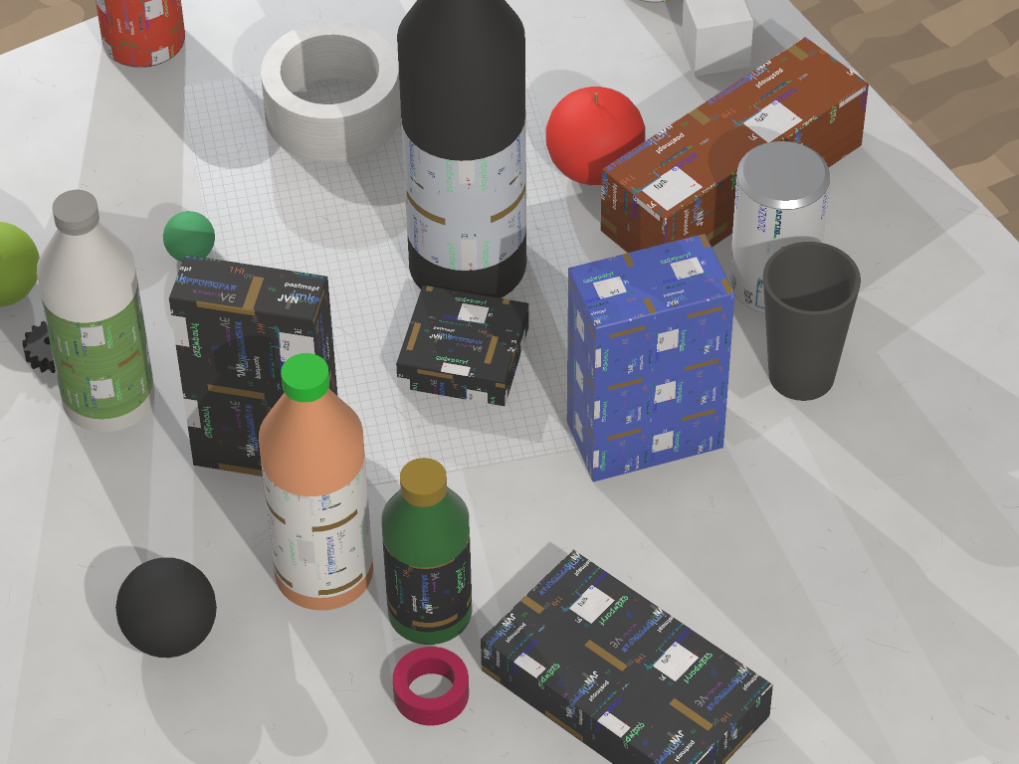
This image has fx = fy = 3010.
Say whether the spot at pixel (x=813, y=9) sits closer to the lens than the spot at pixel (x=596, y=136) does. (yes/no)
No
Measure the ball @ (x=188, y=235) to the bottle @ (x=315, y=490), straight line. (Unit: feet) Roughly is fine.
~1 foot
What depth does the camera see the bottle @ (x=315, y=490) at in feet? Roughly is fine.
~6 feet
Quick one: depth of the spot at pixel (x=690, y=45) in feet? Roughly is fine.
~8 feet
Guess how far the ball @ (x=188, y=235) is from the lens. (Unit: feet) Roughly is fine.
~7 feet
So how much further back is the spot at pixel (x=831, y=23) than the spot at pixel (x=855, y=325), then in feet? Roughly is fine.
~4 feet
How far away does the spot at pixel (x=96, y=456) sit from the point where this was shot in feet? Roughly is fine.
~7 feet
